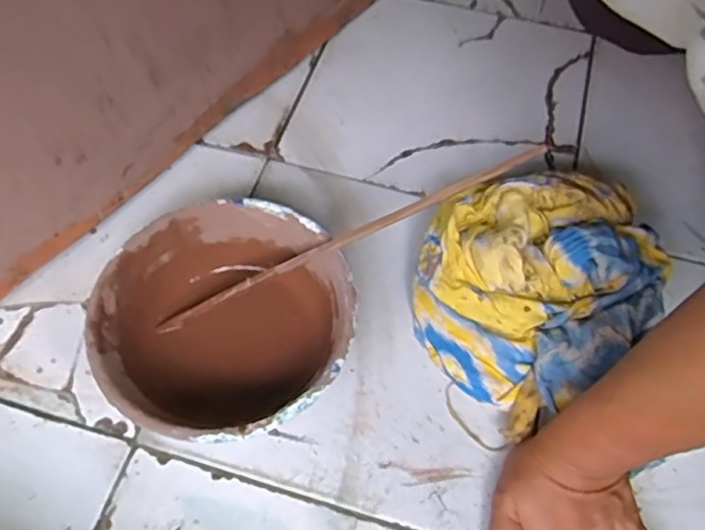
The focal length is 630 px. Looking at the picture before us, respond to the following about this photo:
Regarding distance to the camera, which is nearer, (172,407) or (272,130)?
(172,407)

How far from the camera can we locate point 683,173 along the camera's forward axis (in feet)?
2.121

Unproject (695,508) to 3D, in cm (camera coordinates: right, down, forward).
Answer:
(25.8, 18.3, 47.2)

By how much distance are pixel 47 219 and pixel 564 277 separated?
0.431m

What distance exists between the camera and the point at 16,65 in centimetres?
44.1

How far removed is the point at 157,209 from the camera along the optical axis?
0.616 m

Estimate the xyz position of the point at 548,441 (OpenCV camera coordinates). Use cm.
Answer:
(14.0, 12.6, 44.7)

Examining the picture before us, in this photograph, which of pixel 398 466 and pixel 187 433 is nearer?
pixel 187 433

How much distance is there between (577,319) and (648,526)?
161mm

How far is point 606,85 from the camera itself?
0.713 m

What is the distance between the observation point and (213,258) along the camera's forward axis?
0.557 meters

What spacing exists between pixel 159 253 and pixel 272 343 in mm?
122

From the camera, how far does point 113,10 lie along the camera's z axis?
47.8 cm

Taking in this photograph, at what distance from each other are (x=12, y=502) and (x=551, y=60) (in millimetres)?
694

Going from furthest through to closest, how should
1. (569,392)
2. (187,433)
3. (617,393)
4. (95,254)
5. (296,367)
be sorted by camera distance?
(95,254)
(296,367)
(569,392)
(187,433)
(617,393)

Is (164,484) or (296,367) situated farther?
(296,367)

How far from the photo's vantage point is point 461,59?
73.7 cm

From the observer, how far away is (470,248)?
506mm

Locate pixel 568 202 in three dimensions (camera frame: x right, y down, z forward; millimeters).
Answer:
(178, -51, 517)

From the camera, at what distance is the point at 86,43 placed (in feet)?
1.561

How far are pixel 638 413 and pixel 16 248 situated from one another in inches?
19.11

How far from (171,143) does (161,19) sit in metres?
0.125

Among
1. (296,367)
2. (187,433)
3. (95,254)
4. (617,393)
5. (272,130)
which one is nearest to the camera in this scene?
(617,393)
